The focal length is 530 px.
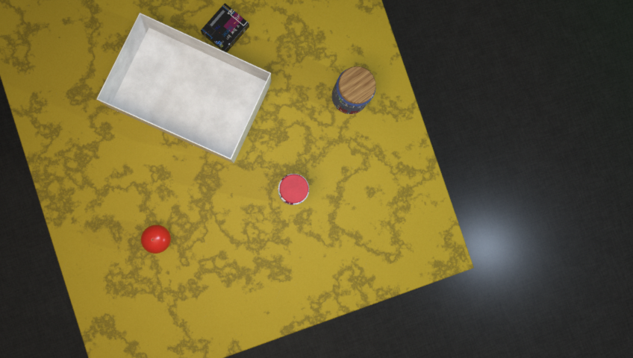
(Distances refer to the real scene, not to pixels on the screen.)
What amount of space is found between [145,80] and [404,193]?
0.652 metres

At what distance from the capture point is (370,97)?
1.130 m

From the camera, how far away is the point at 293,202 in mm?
1114

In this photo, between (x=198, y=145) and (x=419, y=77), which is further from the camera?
(x=419, y=77)

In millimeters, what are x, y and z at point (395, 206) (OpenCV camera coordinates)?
(185, 66, 1236)

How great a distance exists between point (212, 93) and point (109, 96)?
0.224m

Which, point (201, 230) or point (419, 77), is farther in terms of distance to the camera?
point (419, 77)

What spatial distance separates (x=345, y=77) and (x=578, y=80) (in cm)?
143.7

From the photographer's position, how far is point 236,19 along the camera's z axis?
120.7 centimetres

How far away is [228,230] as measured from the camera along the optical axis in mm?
1199

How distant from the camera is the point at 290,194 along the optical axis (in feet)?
3.656

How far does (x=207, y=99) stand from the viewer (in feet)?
3.979

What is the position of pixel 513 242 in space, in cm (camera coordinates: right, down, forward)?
(77.4, 24.8, 207.2)

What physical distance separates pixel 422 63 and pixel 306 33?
96.1 cm

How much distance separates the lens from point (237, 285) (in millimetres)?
1193

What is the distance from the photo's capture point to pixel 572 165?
2114 mm

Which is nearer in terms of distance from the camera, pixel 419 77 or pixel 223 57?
pixel 223 57
